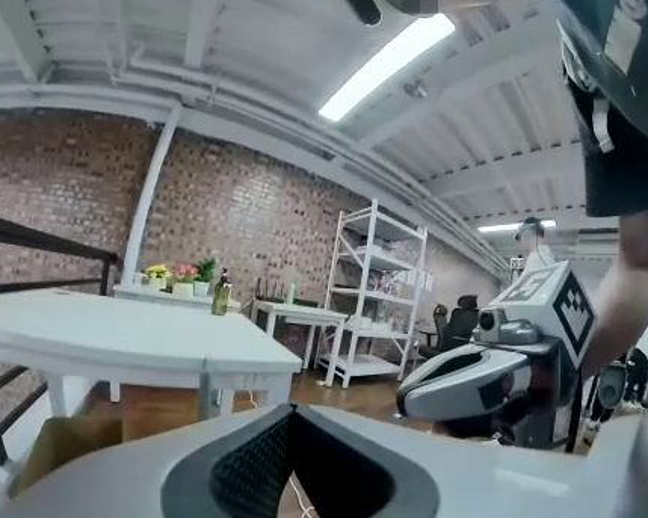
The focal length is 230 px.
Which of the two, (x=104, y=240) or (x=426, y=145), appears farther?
(x=426, y=145)

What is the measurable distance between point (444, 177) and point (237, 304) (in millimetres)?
3298

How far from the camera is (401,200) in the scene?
3.502m

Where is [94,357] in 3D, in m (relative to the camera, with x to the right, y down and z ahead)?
(-0.350, 0.139, 0.223)

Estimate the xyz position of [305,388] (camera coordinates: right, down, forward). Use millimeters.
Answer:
(-138, 1154, 1818)

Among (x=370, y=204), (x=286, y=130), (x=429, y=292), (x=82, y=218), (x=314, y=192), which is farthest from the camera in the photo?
(x=429, y=292)

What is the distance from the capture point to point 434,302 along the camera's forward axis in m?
4.011

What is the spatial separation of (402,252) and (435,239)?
1.008 m

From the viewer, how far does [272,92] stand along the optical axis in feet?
6.981

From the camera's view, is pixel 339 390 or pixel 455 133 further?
pixel 455 133

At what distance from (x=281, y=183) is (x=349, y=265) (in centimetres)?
126.1

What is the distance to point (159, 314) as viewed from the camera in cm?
55.4

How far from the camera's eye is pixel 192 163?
1.919 metres

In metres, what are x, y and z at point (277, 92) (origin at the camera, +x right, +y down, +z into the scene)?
(-0.423, -1.735, 2.127)

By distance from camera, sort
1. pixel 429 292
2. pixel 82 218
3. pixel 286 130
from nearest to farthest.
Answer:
pixel 82 218 → pixel 286 130 → pixel 429 292

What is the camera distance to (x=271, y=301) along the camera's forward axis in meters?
2.234

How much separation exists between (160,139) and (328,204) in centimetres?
188.8

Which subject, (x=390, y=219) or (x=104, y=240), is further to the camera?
(x=390, y=219)

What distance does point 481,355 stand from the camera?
17.1cm

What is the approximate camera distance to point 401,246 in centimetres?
354.9

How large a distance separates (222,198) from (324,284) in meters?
1.446

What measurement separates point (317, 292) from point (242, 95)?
7.030ft

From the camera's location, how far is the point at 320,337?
2.533 meters
